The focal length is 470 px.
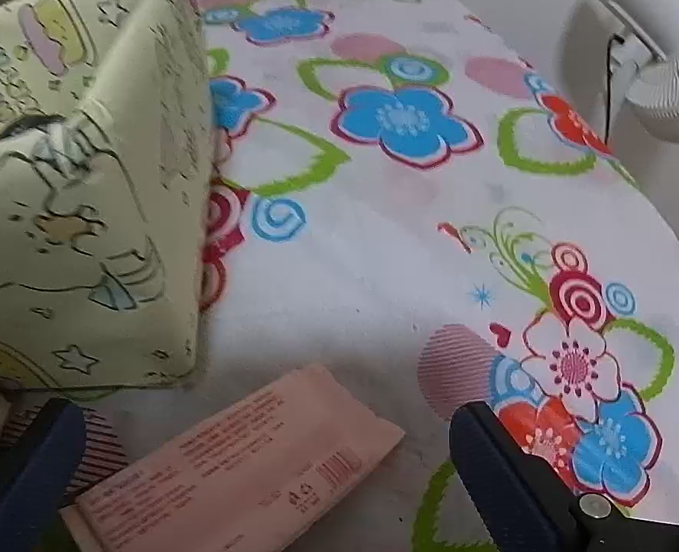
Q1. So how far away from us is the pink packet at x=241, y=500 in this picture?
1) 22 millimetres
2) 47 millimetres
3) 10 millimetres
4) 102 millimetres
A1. 4) 102 millimetres

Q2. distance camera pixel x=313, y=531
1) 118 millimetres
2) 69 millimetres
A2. 1) 118 millimetres

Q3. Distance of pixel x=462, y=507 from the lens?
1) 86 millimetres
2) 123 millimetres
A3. 2) 123 millimetres

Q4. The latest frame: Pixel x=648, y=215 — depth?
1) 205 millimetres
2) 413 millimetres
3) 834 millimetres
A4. 1) 205 millimetres

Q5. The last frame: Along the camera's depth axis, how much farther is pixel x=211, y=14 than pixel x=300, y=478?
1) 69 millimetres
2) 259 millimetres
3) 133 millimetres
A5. 2) 259 millimetres

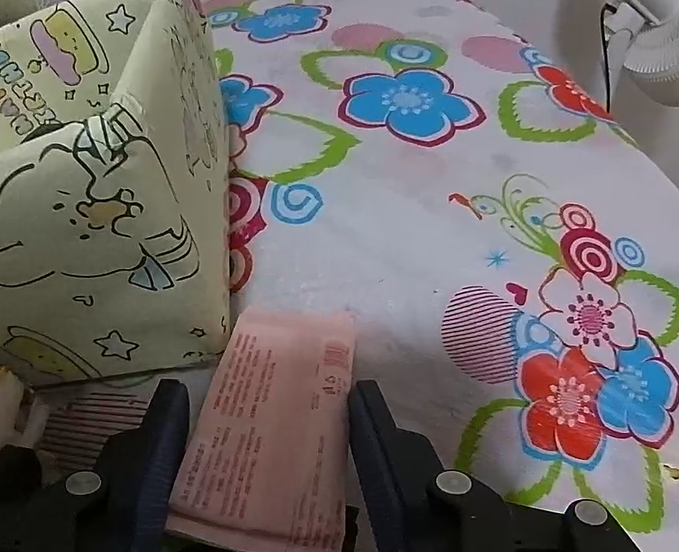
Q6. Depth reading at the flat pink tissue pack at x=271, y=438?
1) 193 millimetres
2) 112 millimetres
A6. 2) 112 millimetres

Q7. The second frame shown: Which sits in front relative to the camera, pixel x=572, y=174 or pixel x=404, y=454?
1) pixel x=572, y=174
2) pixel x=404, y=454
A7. 2) pixel x=404, y=454

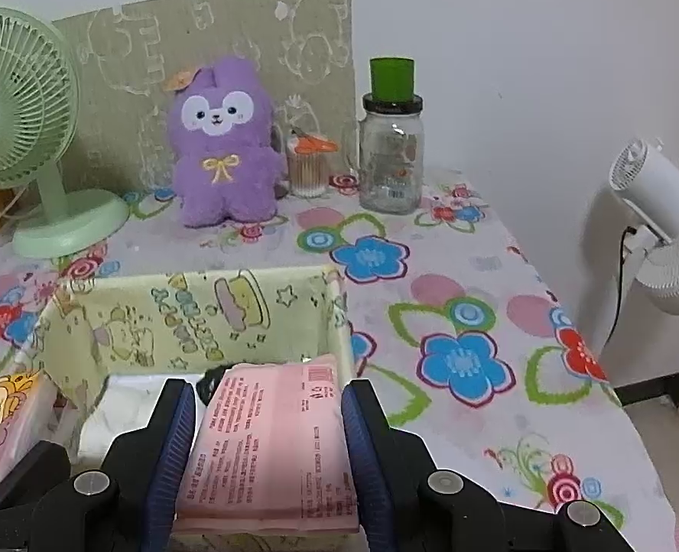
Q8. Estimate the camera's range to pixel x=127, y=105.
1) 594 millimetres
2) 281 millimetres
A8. 1) 594 millimetres

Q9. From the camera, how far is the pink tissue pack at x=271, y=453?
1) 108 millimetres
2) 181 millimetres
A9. 1) 108 millimetres

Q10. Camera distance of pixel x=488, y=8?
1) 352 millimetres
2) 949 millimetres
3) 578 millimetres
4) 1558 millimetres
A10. 3) 578 millimetres

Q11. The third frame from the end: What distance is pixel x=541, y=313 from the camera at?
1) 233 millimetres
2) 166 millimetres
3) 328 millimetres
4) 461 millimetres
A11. 2) 166 millimetres

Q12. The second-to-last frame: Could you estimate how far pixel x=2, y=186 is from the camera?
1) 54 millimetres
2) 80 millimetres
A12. 2) 80 millimetres

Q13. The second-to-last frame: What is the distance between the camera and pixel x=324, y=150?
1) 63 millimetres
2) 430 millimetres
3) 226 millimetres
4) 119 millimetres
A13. 3) 226 millimetres

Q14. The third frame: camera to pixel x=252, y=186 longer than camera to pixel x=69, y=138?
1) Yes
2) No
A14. 1) Yes

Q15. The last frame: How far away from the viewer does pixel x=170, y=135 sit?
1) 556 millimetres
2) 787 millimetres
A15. 1) 556 millimetres

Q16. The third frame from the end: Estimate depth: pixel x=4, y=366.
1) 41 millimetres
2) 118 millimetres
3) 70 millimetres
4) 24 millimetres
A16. 2) 118 millimetres

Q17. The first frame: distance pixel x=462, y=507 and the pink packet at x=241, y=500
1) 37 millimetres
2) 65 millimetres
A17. 2) 65 millimetres

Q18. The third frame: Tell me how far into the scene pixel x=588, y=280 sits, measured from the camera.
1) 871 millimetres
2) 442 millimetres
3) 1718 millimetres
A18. 1) 871 millimetres

